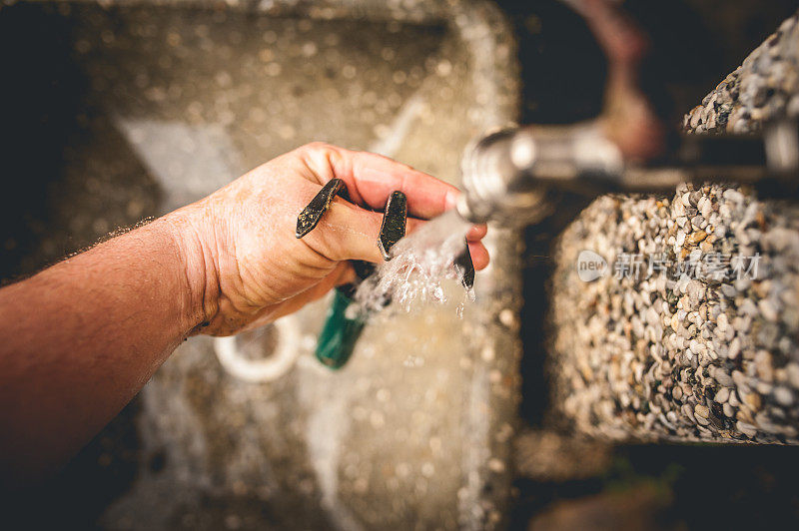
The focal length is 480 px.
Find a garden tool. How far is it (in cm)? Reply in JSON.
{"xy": [344, 302], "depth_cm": 29.9}
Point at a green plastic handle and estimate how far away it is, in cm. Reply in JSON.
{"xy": [339, 332], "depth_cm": 32.1}
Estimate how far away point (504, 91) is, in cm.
31.5
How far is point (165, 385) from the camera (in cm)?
43.4
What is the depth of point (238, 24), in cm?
36.1
